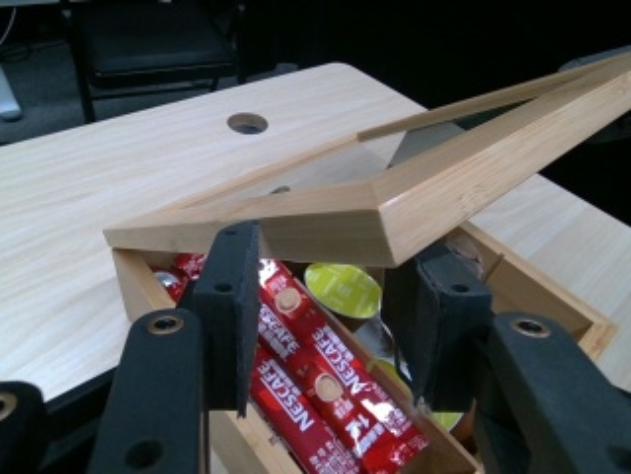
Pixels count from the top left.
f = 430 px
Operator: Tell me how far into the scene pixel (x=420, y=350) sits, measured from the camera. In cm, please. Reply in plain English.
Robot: I'd say 8.2 centimeters.
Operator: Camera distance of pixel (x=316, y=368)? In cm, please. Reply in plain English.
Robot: It's about 21.9 centimeters away.
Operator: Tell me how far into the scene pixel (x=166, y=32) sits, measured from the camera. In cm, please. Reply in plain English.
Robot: Looks like 116.2 centimeters.
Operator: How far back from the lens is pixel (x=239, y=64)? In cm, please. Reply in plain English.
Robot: Close to 116.0 centimeters.
